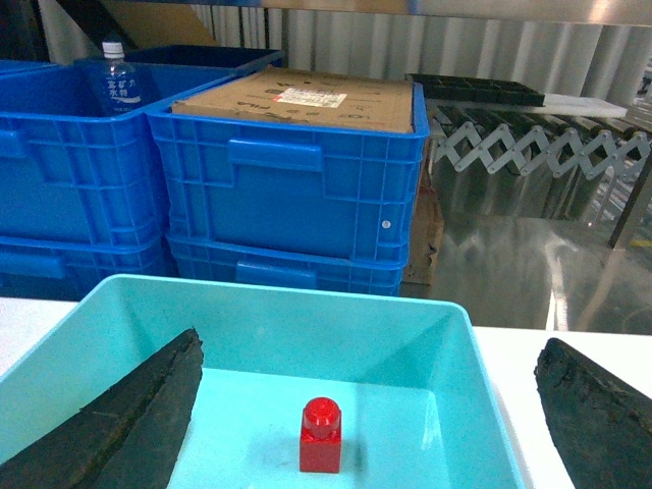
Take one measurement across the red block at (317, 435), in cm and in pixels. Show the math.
True span ≈ 3.0 cm
Edges: (301, 435), (341, 435)
Apparent span = 341 − 301 = 40 px
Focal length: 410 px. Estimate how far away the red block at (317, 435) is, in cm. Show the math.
Depth = focal length × true span ÷ apparent span = 410 × 3.0 ÷ 40 = 30.8 cm
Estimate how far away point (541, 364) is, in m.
0.099
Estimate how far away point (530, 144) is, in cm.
129.1
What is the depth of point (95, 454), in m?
0.064
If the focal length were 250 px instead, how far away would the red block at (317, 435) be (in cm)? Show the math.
Depth = focal length × true span ÷ apparent span = 250 × 3.0 ÷ 40 = 18.8 cm
